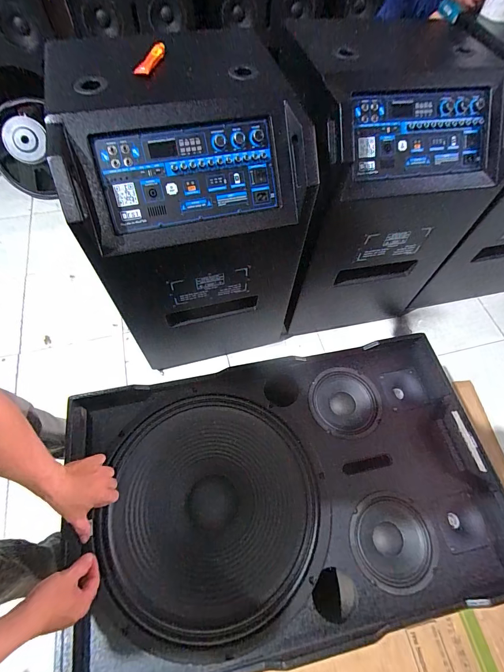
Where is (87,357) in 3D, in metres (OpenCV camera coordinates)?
(-0.673, 0.088, 1.335)

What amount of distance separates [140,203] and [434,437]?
2.630 ft

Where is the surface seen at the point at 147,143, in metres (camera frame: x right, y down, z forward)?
(-0.220, -0.405, 0.685)

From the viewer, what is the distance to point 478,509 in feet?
2.06

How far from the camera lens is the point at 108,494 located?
0.58 metres

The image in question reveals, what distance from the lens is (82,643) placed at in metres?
0.52

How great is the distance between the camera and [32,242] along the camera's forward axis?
1496 millimetres

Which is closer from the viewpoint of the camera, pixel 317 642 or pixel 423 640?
pixel 317 642

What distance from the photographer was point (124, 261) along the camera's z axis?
735mm

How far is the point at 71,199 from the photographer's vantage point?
1.960 feet

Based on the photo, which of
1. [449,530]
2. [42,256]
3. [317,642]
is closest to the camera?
[317,642]

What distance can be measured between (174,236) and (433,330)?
121.6 centimetres

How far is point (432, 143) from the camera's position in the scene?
32.41 inches

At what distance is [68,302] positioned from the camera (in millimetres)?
1398

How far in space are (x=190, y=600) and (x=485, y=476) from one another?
599 mm

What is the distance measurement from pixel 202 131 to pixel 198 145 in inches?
1.11

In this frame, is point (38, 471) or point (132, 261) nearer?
point (38, 471)

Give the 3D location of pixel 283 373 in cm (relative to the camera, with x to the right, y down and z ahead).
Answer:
(7.2, 8.5, 74.5)

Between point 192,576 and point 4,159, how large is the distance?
73.57 inches

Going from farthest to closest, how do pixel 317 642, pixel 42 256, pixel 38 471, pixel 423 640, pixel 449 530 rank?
pixel 42 256 → pixel 423 640 → pixel 449 530 → pixel 317 642 → pixel 38 471

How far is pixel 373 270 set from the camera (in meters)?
1.09

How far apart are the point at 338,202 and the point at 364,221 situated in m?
0.12

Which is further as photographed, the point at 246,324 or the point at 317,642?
the point at 246,324
